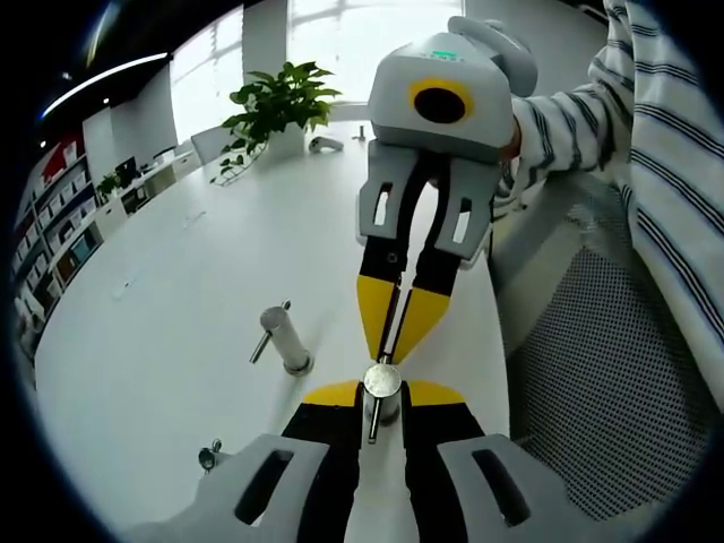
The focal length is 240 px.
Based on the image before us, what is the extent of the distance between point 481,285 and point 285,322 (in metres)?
0.210

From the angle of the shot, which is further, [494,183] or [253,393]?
[253,393]

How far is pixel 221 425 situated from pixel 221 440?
1.4 cm

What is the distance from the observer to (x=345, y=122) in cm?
147.8

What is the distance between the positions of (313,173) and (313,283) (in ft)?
1.338

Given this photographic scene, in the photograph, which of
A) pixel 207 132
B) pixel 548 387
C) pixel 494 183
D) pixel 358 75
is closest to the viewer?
pixel 494 183

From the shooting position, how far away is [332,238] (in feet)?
1.068

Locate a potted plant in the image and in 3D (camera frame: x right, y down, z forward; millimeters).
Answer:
(277, 108), at (-325, -545, 580)

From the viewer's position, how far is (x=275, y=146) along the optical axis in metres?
0.678

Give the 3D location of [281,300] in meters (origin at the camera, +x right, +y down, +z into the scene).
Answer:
(-0.104, 0.025, 0.241)

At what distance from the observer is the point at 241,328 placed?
0.695 ft

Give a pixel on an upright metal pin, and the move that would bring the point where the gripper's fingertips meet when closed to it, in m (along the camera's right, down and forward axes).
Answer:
(381, 379), offset (-0.002, -0.004, 0.003)

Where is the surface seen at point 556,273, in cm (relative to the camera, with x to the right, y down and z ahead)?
(19.8, -0.4, 21.3)

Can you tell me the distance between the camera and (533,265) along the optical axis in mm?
242

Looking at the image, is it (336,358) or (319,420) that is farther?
(336,358)

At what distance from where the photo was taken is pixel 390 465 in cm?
12.7

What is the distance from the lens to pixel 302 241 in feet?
1.058

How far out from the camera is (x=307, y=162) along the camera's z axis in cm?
64.5

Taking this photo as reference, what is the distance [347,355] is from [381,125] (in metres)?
0.173
